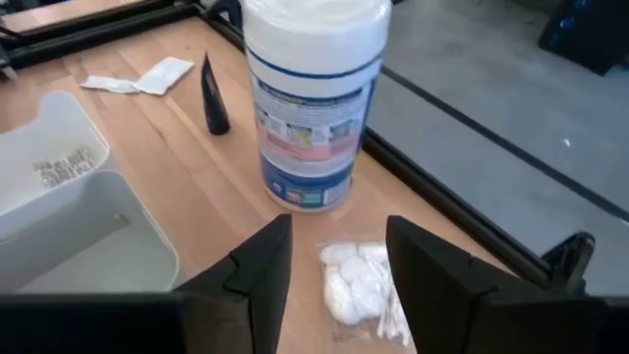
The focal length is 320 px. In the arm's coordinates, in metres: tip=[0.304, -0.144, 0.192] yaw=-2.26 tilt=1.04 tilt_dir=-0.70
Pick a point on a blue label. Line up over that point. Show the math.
Blue label: at (314, 98)
Spot straight below the gripper: (319, 351)
Offset right in the image ≈ -0.009 m
Offset up in the image ≈ 0.130 m
Image right, in the arm's axes = (cos(yaw), sin(yaw)) = (cos(-2.26), sin(-2.26)) = (-0.636, -0.772)
Image up, in the arm's axes = (-sin(yaw), cos(yaw)) = (0.772, -0.636)
Move = offset right × image right + offset up × image up = -0.009 × (-0.636, -0.772) + 0.130 × (0.772, -0.636) = (0.106, -0.076) m
Target = tip + move = (0.304, -0.144) + (0.106, -0.076) = (0.410, -0.220) m
Distance to move = √(0.106² + (-0.076)²) = 0.130 m
Lined up before moving (within 0.02 m)? 0.130 ≥ 0.02, so no
